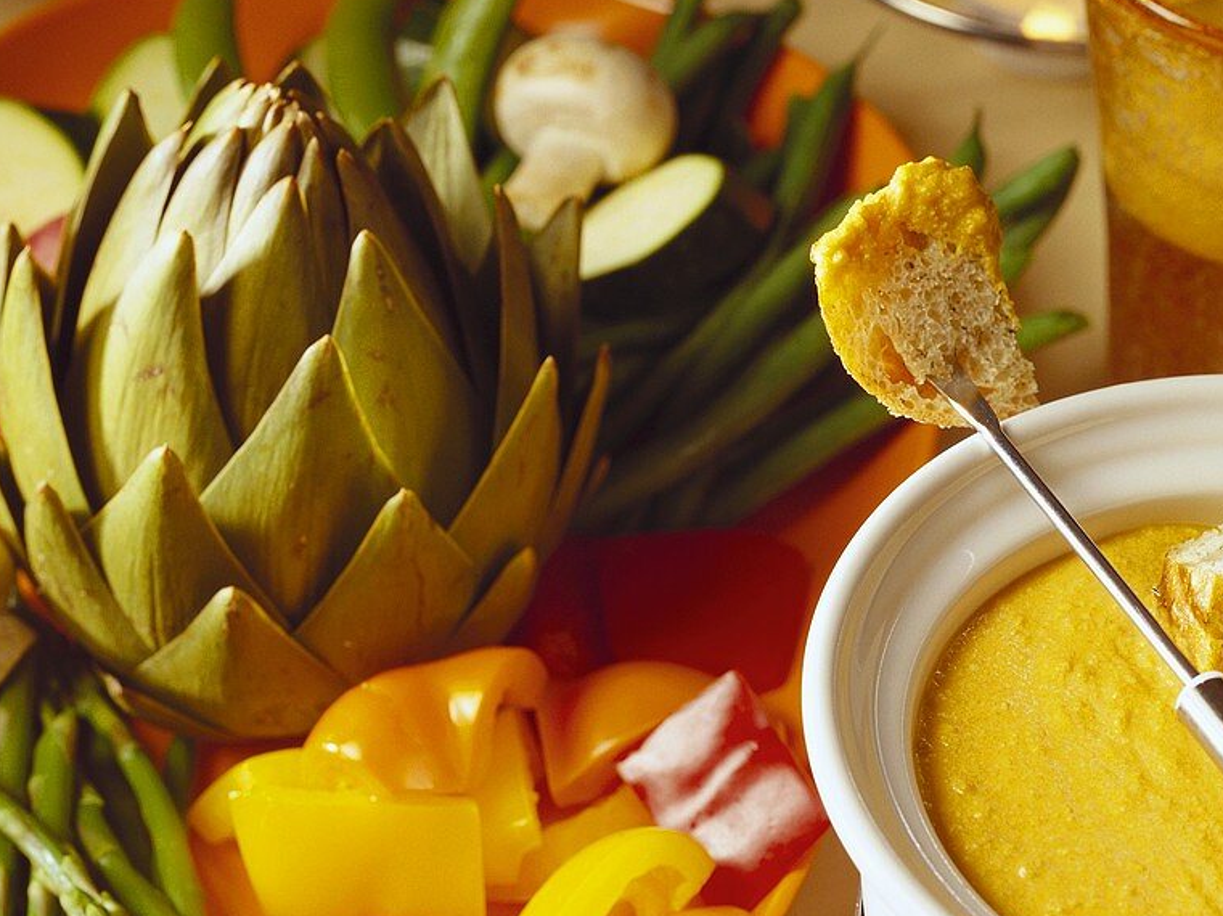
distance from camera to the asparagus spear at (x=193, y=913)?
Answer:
67.0 cm
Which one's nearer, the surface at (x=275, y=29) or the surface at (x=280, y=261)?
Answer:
the surface at (x=280, y=261)
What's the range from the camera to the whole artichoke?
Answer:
66.0 cm
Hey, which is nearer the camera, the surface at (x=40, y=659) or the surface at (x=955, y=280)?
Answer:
the surface at (x=955, y=280)
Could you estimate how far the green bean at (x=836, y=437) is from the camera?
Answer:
75.6 cm
